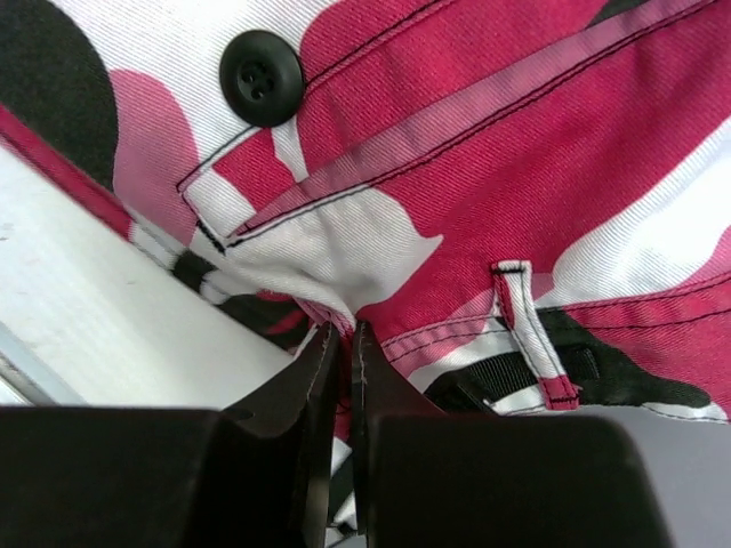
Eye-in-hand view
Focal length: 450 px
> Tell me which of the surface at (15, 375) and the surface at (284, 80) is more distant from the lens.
the surface at (15, 375)
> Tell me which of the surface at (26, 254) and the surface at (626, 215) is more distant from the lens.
the surface at (26, 254)
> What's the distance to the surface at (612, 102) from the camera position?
113 millimeters
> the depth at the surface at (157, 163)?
125 millimeters
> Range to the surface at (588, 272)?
129 millimeters
